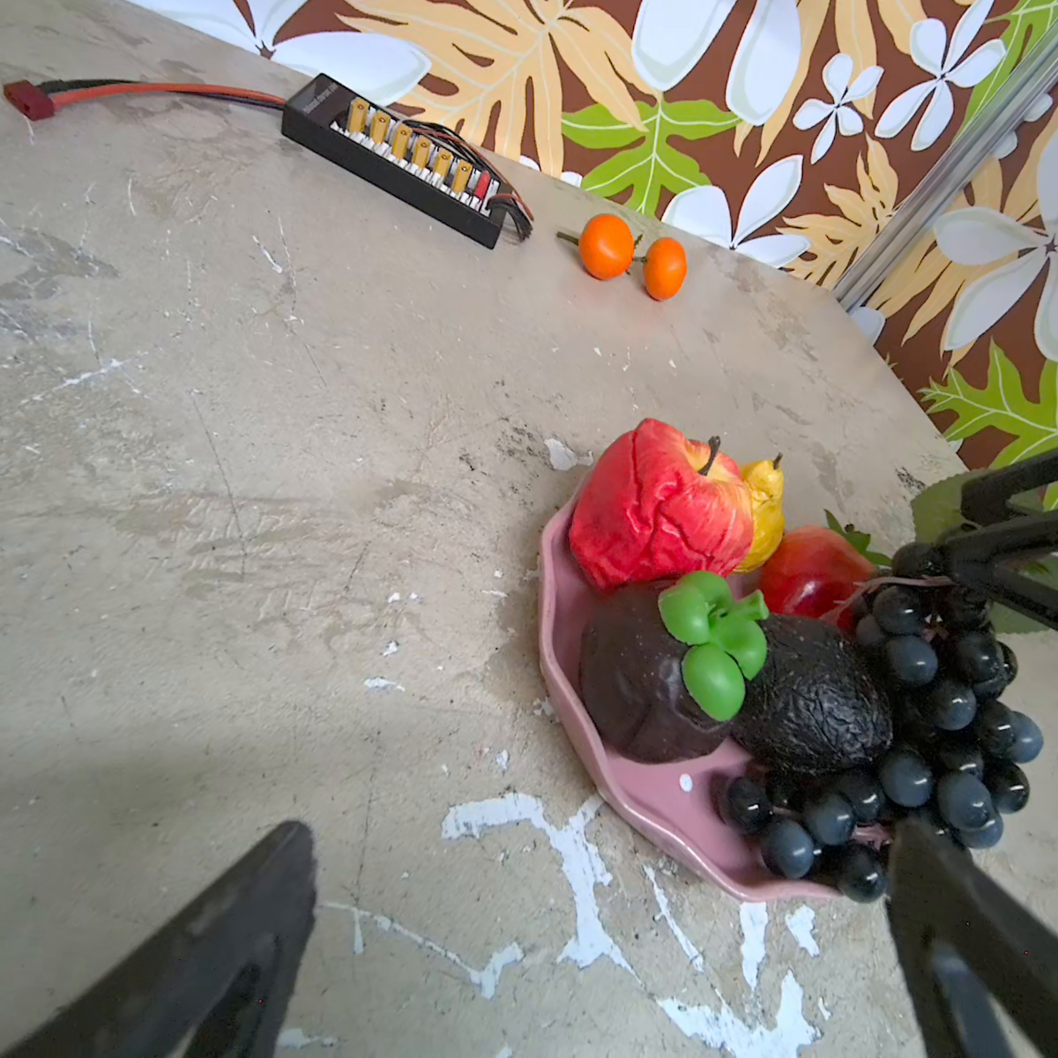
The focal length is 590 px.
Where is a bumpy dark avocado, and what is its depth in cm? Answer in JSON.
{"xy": [815, 711], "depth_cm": 22.2}
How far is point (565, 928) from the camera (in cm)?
18.9
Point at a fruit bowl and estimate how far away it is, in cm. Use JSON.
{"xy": [662, 795], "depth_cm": 22.2}
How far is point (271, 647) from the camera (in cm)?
19.2
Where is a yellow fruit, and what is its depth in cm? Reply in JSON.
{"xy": [768, 487], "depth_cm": 27.7}
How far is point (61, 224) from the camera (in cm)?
24.4
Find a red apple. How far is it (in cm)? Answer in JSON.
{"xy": [662, 519], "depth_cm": 22.5}
